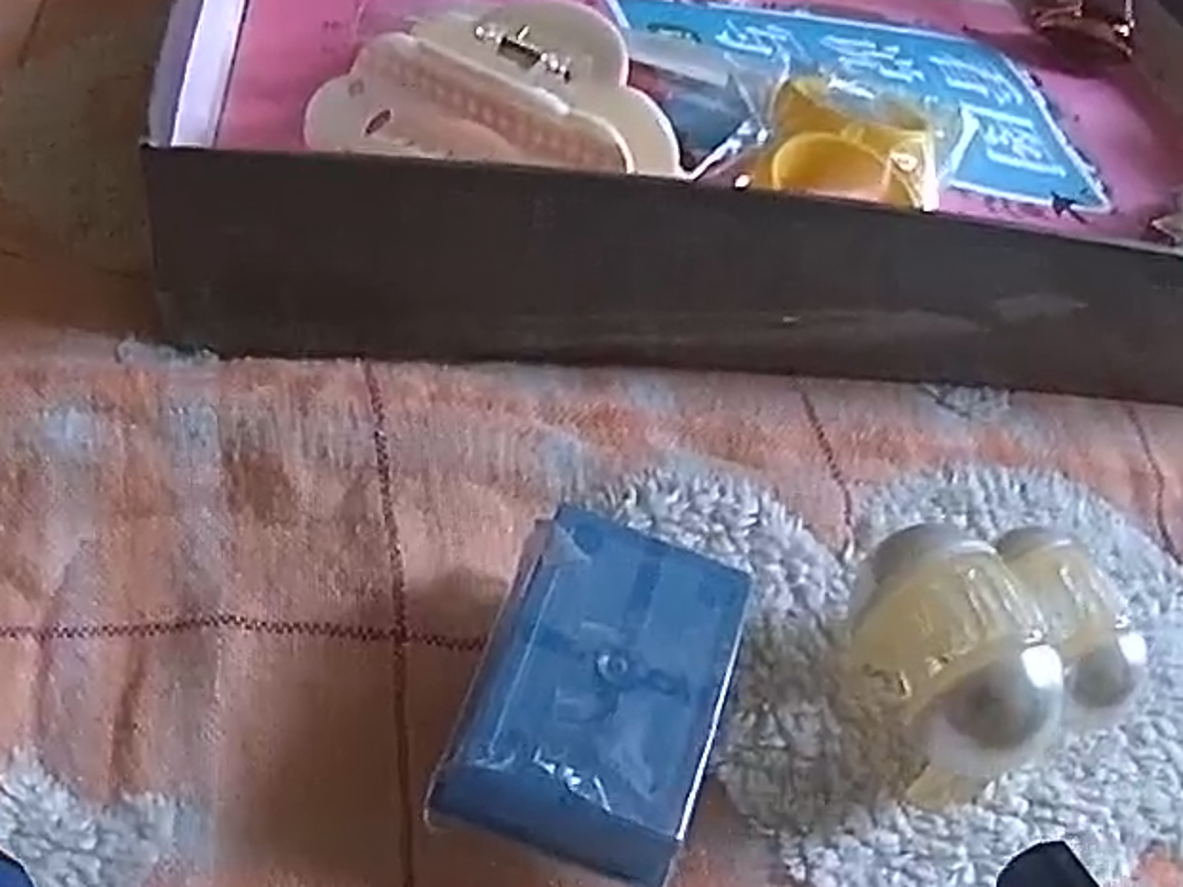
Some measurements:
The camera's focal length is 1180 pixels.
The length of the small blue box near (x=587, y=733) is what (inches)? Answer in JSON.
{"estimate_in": 1.7}
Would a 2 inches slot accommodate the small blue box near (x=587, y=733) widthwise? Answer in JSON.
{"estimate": true}
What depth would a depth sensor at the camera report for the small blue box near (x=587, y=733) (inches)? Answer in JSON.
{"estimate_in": 5.5}
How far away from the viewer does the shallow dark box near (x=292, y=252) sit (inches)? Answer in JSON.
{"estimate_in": 7.0}
